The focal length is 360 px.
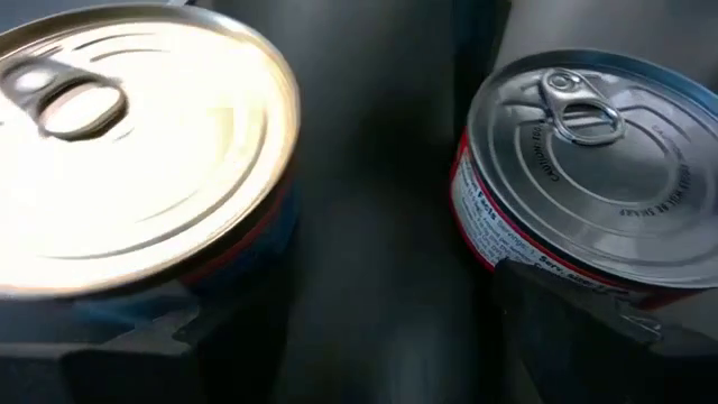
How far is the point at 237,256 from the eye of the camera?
0.082 m

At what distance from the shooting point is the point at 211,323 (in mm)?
64

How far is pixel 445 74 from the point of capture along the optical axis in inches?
6.97

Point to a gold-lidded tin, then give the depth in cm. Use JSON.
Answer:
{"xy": [136, 147], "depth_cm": 8.2}

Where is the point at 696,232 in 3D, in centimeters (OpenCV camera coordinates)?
(8.3, 0.7, 9.0)

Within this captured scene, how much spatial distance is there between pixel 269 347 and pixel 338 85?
118 millimetres

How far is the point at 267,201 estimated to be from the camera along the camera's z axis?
81 mm

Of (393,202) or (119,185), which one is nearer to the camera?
(119,185)

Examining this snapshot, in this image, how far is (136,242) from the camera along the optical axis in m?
0.070

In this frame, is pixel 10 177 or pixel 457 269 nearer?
pixel 10 177

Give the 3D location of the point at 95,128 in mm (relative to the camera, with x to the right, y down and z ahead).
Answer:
(-61, -18, 82)

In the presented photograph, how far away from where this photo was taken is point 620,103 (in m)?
0.111

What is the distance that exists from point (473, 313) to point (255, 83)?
94 millimetres

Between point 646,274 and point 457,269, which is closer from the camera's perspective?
point 646,274

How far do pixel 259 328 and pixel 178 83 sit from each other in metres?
0.065

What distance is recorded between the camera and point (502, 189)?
3.76 inches

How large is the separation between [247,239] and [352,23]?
0.155 m

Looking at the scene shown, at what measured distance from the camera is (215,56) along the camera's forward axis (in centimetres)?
9.8
